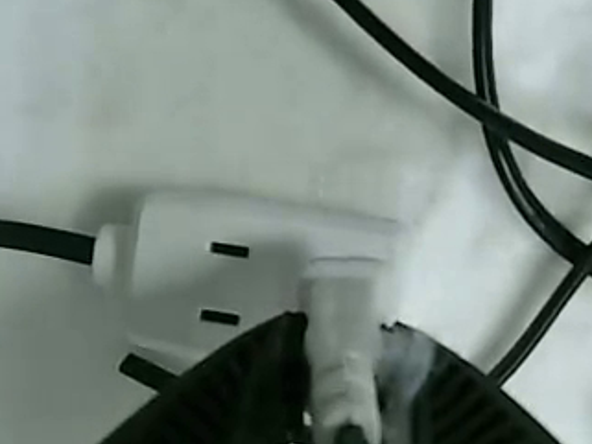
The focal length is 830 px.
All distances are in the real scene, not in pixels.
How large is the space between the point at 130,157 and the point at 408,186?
5.4 centimetres

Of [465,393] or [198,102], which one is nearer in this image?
[465,393]

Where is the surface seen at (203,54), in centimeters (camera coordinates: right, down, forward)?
(-1.7, -3.2, 16.2)

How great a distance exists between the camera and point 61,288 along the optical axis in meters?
0.166

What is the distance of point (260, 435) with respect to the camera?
0.379 ft

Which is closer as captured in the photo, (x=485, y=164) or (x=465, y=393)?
(x=465, y=393)

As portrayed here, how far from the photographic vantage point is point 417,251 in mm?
158

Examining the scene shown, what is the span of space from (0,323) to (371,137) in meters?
0.080

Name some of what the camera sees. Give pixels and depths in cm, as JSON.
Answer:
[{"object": "white outlet block", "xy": [238, 264], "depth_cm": 15.9}, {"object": "white two-prong plug", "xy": [338, 336], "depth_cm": 12.7}]

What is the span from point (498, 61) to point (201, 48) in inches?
2.23

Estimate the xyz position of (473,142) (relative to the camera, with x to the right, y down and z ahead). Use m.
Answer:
(0.034, -0.015, 0.157)

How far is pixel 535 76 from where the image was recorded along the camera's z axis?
15.5cm

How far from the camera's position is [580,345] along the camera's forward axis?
15.5 cm

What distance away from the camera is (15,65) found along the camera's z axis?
0.545 ft

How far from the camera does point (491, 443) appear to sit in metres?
0.105

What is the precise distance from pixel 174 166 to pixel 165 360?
0.037m

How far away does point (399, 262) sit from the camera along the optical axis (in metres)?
0.159
